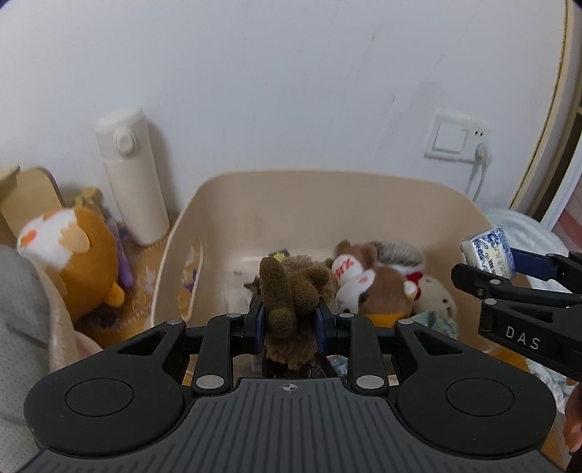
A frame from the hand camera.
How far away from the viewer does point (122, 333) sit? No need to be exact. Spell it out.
twenty-four centimetres

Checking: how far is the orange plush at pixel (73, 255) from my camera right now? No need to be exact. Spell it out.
twenty centimetres

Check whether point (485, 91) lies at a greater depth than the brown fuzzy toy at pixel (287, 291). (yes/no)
yes

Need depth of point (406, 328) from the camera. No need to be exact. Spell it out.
nine centimetres

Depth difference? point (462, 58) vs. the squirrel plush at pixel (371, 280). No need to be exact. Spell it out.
six centimetres

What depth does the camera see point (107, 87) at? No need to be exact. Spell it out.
twenty-five centimetres

